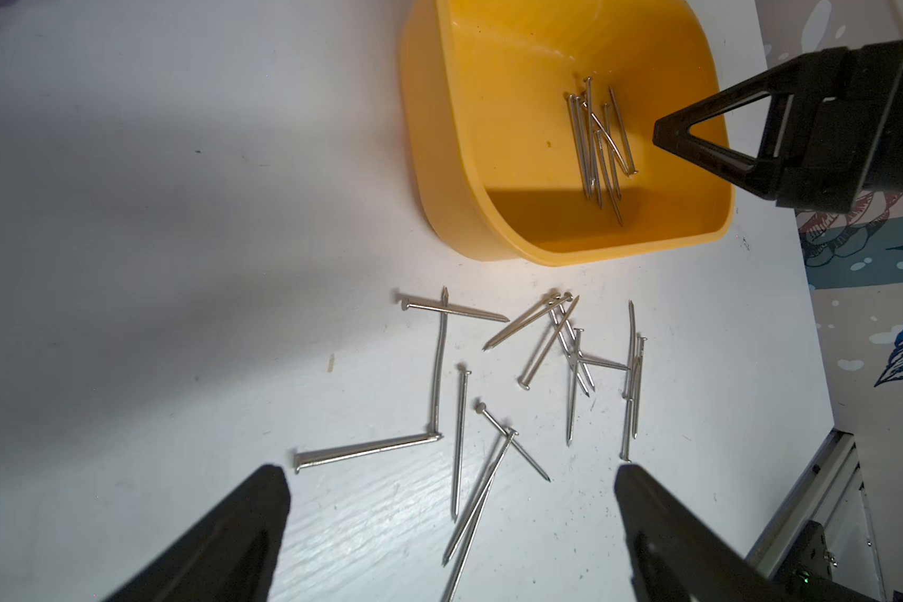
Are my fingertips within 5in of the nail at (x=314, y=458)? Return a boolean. True
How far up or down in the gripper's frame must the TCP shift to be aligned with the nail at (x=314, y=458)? 2.0in down
